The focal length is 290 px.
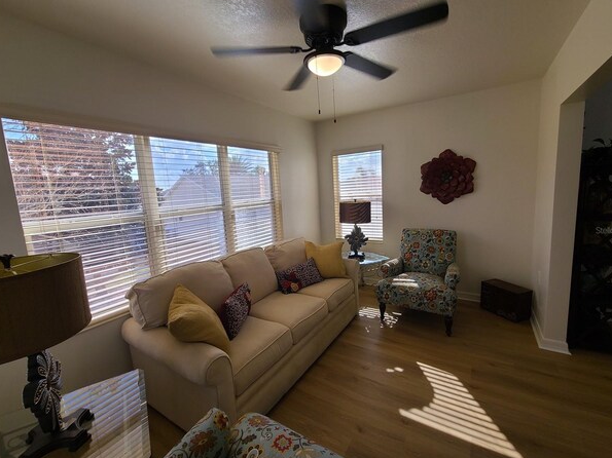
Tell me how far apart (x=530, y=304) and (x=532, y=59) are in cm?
229

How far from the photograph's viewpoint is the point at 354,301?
126 inches

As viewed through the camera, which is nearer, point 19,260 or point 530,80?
point 19,260

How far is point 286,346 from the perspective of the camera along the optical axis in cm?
208

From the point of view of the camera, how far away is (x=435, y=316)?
3207 millimetres

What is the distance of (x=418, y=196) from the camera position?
374cm

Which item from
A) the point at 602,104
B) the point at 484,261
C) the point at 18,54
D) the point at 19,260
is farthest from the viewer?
the point at 484,261

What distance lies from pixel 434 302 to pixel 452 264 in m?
0.62

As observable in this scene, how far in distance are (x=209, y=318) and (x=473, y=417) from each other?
5.89 ft

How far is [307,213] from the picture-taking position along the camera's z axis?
4.31 m

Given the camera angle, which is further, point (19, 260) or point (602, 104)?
point (602, 104)

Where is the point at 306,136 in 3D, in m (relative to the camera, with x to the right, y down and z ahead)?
(0.00, -1.34, 4.23)

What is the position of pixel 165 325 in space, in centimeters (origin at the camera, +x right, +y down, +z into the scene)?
(-94, 65, 197)

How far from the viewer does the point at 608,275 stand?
237cm

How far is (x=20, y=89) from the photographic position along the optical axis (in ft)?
5.57

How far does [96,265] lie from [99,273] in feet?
0.21

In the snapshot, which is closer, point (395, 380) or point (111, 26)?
point (111, 26)

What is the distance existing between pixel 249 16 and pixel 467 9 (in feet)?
4.31

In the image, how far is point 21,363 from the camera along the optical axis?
5.60 ft

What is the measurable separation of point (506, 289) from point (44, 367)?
12.1ft

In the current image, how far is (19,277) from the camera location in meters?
1.02

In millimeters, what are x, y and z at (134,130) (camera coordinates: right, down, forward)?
(-1288, -737, 2208)

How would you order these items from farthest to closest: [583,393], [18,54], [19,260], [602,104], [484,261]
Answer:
[484,261] > [602,104] > [583,393] > [18,54] > [19,260]
